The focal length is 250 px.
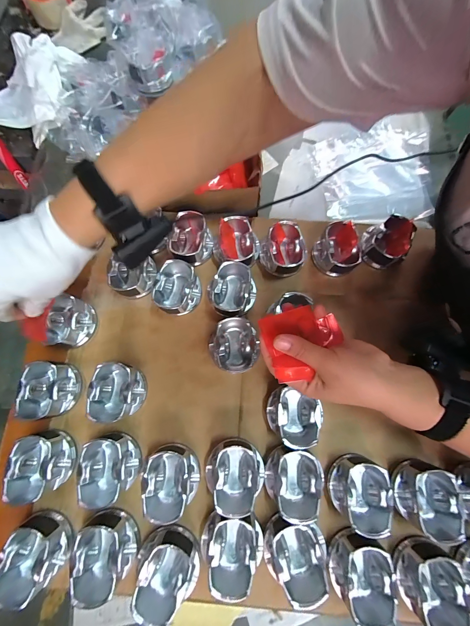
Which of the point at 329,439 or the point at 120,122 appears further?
the point at 120,122

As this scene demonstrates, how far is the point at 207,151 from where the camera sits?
232mm

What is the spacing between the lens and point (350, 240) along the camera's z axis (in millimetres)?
370

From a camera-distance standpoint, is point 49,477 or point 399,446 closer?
point 49,477

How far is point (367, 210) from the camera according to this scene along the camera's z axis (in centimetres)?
47.7

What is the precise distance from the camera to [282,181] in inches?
19.67

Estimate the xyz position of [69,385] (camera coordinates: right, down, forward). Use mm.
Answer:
(-216, 95, 330)

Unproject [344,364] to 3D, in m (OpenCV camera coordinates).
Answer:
(0.104, 0.048, 0.238)

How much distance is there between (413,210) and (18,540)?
29.66 inches

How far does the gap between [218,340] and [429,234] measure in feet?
1.247

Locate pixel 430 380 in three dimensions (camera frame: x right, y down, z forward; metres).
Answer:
(0.188, 0.065, 0.243)

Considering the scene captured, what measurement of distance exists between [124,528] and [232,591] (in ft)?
0.446

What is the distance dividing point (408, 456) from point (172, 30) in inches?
30.50

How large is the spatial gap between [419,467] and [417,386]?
0.442ft

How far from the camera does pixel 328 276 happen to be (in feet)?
1.285

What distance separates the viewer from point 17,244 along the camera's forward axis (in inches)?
8.56

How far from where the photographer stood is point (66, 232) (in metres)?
0.226

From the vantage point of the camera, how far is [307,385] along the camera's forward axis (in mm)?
255

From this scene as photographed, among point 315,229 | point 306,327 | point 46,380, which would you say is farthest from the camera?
point 315,229

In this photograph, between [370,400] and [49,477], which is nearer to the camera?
[370,400]

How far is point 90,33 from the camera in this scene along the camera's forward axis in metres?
0.565

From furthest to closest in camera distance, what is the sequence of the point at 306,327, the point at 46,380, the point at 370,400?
the point at 46,380 > the point at 306,327 > the point at 370,400

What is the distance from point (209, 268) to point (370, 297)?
25.6cm
